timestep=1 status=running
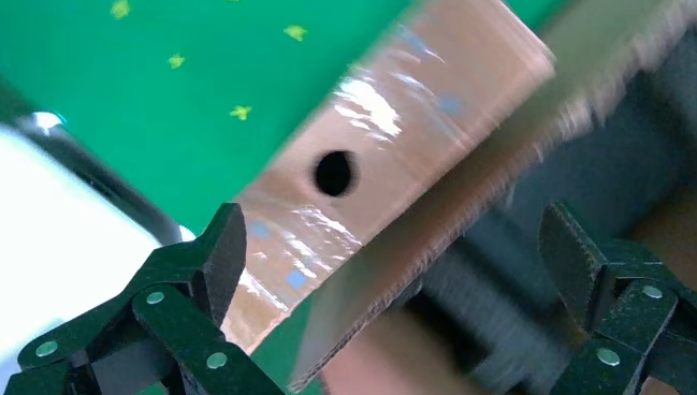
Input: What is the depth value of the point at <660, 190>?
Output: About 17.2 in
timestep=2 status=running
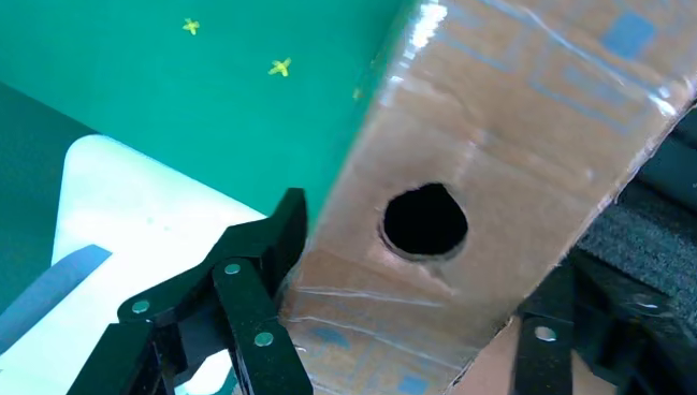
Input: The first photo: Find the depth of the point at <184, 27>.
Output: About 16.2 in
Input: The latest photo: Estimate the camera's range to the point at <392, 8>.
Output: About 12.3 in
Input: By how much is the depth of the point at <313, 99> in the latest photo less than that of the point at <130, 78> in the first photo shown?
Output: 2.7 in
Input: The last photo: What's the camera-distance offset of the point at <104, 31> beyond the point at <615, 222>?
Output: About 2.7 in
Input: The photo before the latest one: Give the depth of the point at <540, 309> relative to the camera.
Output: About 18.7 in
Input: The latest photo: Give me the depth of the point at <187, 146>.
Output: About 16.2 in
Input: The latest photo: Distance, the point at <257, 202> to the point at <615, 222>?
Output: About 11.2 in
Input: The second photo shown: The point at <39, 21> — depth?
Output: About 15.0 in
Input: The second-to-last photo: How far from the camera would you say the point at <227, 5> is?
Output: About 15.8 in
